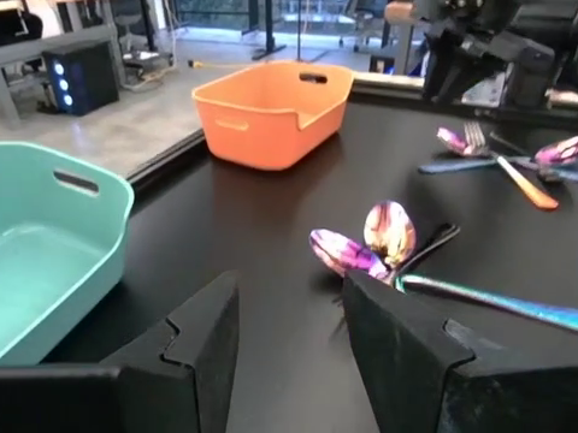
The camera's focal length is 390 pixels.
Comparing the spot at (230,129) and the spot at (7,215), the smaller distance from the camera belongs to the spot at (7,215).
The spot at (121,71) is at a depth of 334.7 centimetres.
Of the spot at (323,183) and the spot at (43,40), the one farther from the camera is the spot at (43,40).
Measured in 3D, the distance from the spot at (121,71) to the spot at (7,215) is 353.2 centimetres.
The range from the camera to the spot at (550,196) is 41.9 centimetres.
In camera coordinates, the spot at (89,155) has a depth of 237.2 centimetres.
